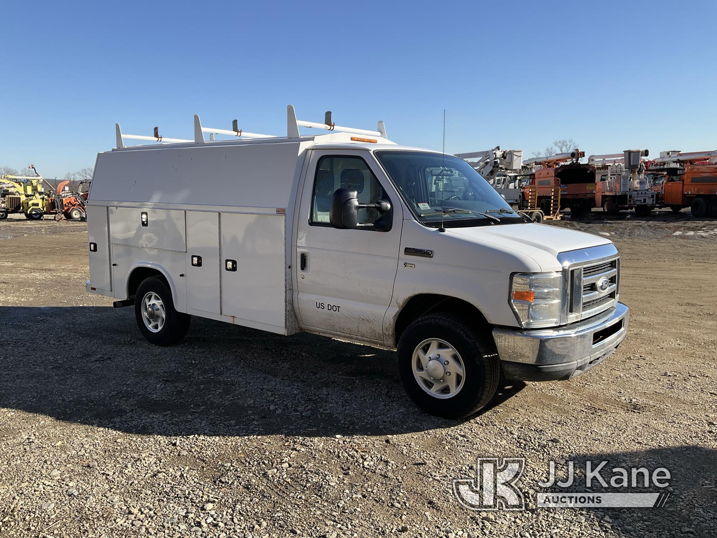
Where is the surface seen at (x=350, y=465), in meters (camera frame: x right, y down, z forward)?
(-0.06, 1.41, 4.19)

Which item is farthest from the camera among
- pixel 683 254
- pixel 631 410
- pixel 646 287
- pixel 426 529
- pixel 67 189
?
pixel 67 189

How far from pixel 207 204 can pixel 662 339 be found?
5.97 metres

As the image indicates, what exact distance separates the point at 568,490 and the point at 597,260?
196 cm

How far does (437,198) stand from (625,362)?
123 inches

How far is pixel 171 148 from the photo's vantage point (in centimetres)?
702

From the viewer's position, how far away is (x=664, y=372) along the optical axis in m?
6.28

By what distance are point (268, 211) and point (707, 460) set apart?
4.28 metres

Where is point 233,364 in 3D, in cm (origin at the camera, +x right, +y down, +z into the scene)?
(-141, 107, 657)

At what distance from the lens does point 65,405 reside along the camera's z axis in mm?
5285

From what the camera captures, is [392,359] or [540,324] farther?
[392,359]

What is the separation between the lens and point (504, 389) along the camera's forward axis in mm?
5738

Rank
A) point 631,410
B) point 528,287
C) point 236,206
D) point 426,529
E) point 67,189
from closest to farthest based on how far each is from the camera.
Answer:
1. point 426,529
2. point 528,287
3. point 631,410
4. point 236,206
5. point 67,189

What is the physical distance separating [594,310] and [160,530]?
369cm

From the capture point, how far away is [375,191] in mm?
5316

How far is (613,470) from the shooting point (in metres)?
4.13

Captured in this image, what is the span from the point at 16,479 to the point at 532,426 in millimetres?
3884

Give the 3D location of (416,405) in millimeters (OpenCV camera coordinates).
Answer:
(510, 1205, 5141)

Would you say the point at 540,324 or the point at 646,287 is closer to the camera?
the point at 540,324

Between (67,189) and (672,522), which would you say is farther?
(67,189)

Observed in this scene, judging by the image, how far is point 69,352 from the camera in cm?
700

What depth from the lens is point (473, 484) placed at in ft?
13.0

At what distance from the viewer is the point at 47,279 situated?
1299 centimetres
